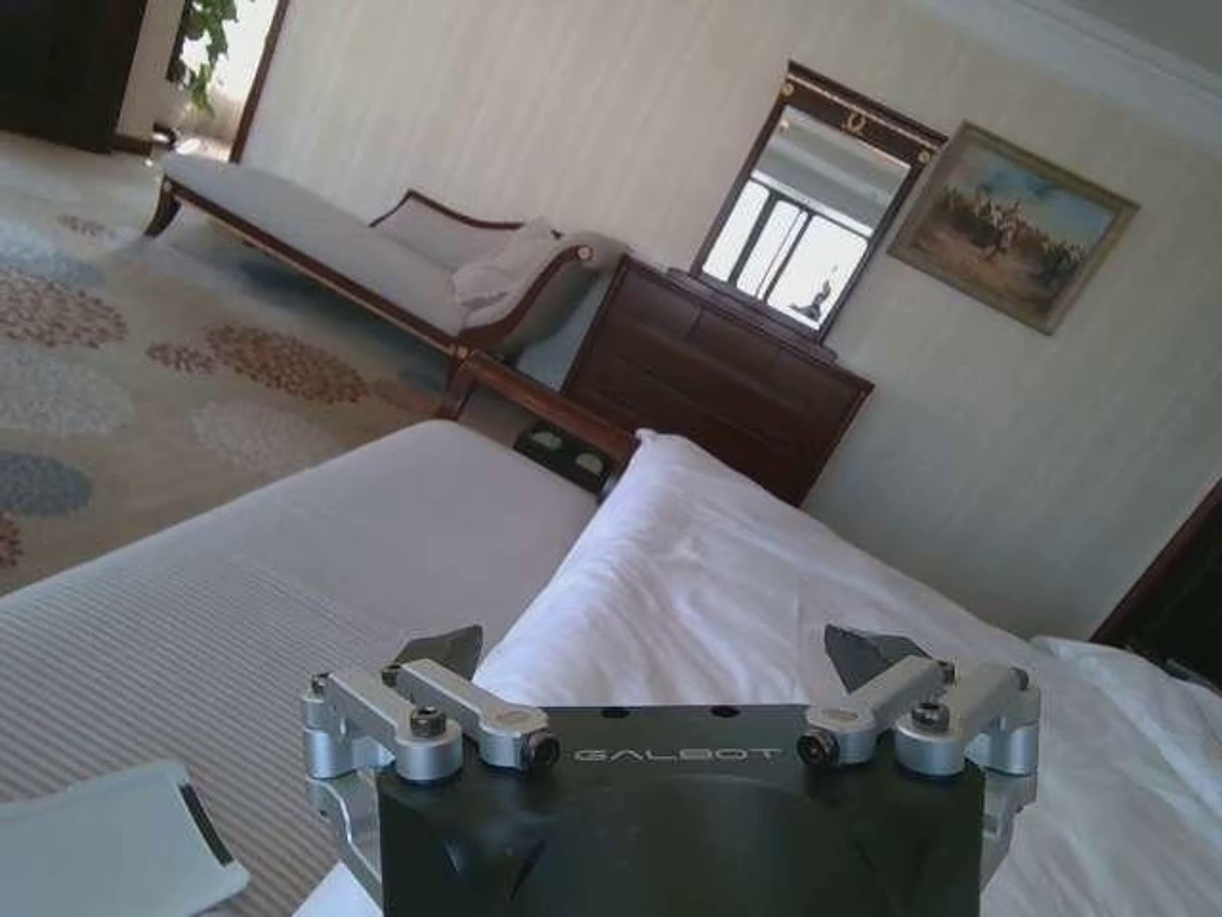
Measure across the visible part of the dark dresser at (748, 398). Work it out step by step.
Real size ≈ 113.8 cm
Opposite edges: (594, 321), (836, 442)
Size in pixels = √((836 − 594)² + (442 − 321)²) = 271 px
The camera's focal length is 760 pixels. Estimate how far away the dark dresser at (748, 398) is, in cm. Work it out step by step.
Distance = focal length × real size / size in pixels = 760 × 113.8 / 271 = 319.1 cm
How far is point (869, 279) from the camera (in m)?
3.408
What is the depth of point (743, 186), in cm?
337.3
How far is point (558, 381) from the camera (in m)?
3.696
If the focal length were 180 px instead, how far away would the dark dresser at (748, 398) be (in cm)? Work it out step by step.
Distance = focal length × real size / size in pixels = 180 × 113.8 / 271 = 75.6 cm
